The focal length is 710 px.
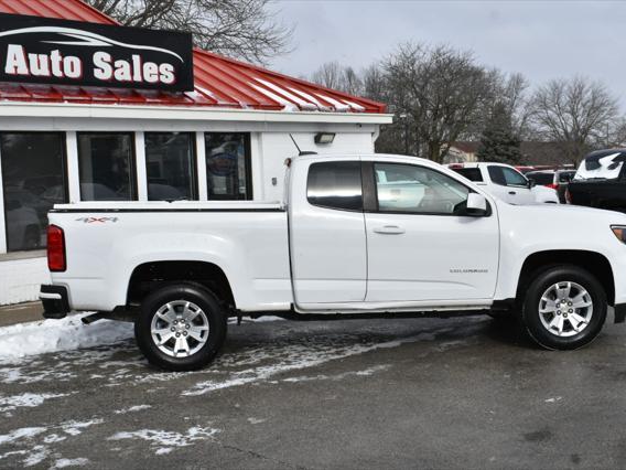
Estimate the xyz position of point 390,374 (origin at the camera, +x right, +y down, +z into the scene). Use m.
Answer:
(0.66, 1.19, 6.02)

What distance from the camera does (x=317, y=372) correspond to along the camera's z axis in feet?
20.2

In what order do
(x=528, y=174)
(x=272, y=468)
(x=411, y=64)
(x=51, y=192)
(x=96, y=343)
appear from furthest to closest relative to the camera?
(x=411, y=64), (x=528, y=174), (x=51, y=192), (x=96, y=343), (x=272, y=468)

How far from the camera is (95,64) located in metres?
10.5

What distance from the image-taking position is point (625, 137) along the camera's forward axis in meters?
55.1

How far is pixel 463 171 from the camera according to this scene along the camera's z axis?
18927mm

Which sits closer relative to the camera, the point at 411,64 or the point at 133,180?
the point at 133,180

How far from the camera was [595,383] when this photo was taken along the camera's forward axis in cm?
562

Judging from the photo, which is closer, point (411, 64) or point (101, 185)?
point (101, 185)

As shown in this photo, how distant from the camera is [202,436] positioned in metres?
4.68

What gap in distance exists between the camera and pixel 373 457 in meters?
4.26

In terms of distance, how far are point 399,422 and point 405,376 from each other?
1.10 meters

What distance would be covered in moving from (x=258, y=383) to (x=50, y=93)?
6359 millimetres

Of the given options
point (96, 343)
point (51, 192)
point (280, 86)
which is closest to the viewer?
point (96, 343)

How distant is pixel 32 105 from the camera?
31.9 ft

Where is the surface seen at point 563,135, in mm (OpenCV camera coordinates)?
(23233, -9243, 65012)

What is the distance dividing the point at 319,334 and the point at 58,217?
9.77 ft

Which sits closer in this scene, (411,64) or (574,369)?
(574,369)

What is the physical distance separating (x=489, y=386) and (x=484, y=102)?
47.4 m

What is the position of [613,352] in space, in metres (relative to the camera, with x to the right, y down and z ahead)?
(2.81, 1.10, 6.56)

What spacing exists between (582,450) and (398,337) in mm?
3240

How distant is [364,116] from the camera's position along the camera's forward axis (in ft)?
41.2

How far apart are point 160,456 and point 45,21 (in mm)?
7897
